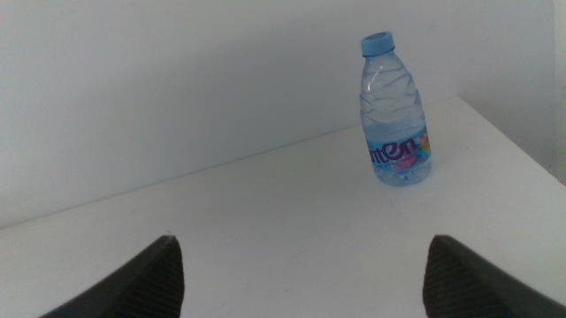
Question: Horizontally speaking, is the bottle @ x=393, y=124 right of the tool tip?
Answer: Yes.

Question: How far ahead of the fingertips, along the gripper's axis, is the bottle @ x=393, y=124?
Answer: Approximately 292 mm.

